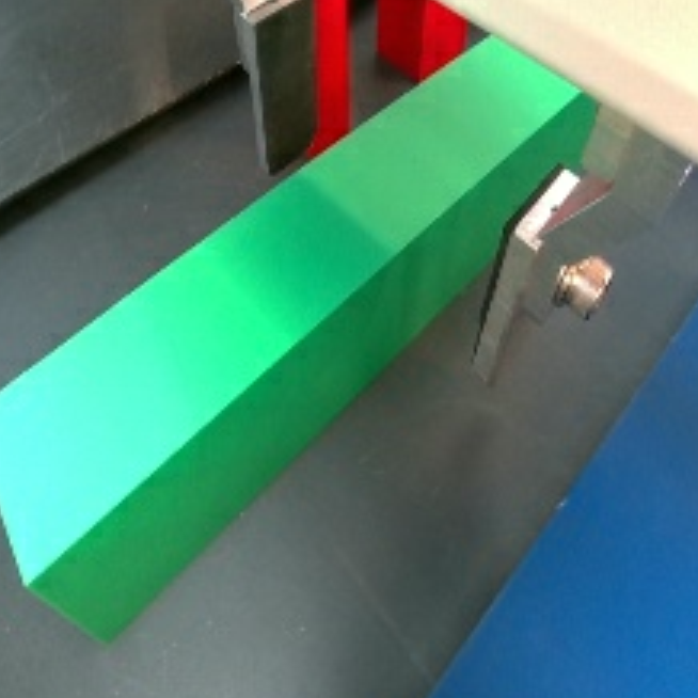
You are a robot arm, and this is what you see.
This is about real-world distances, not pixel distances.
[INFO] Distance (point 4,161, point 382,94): 0.150m.
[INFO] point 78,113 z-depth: 0.189m.
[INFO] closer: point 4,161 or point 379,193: Point 379,193.
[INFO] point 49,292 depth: 0.172m.
